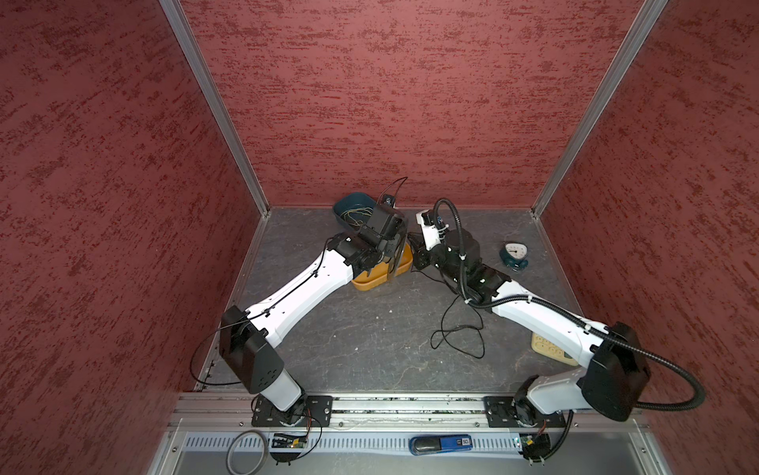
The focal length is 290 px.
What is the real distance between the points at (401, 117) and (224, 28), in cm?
53.6
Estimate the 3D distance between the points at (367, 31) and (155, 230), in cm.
73.4
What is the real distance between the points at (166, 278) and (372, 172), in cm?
73.4
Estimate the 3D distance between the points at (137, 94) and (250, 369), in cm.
66.1
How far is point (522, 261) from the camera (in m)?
1.03
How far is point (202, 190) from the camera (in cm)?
87.8
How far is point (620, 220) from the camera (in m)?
0.83
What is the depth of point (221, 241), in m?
0.98
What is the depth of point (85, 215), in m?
0.53
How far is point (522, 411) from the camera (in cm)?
66.9
